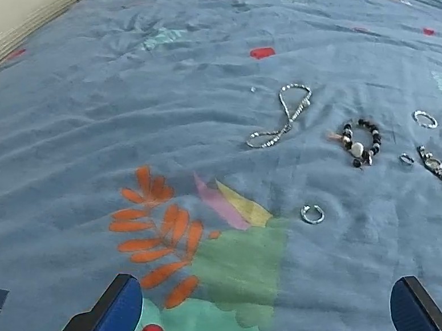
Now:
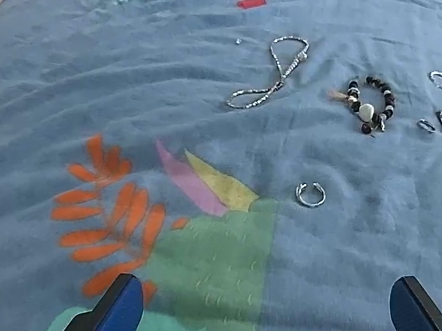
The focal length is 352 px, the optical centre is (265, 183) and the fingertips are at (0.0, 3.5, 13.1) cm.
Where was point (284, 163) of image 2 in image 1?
[292, 191]
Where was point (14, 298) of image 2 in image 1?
[81, 292]
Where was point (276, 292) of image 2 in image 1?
[288, 284]
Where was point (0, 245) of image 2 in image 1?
[64, 250]
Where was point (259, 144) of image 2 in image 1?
[273, 176]
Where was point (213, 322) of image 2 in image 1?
[241, 305]
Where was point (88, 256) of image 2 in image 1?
[144, 258]
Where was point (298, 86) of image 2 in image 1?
[303, 129]
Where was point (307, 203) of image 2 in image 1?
[310, 220]
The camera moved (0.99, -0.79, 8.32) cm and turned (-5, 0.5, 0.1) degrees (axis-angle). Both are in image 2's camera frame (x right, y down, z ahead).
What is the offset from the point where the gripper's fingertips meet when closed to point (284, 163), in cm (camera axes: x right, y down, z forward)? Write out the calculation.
Same point in image 1: (292, 191)
Lens distortion: small
Corrected for the turn = (292, 191) rotated by (5, -0.5, -0.1) degrees = (289, 160)
Shift in x = 289 - 284 = 5 px, too small to triangulate
Depth by eye: about 27.6 cm
Right of the camera = (x - centre x) * depth / focal length = (284 - 265) * 27.6 / 352 = 1.5 cm
Down from the camera = (y - centre y) * depth / focal length = (163 - 183) * 27.6 / 352 = -1.6 cm
Offset = (right, down, depth) - fingertips = (1.5, -1.6, 27.6) - (0.0, 3.5, 13.1) = (1.5, -5.1, 14.5) cm
Between the fingers? no
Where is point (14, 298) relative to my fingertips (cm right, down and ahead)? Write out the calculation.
Same point in image 1: (81, 292)
Lens distortion: too large to triangulate
Depth by eye: about 18.5 cm
Right of the camera: about -17.1 cm
Down from the camera: about 7.9 cm
Offset = (right, down, depth) - fingertips = (-17.1, 7.9, 18.5) - (0.0, 3.5, 13.1) = (-17.1, 4.4, 5.4) cm
Between the fingers? no
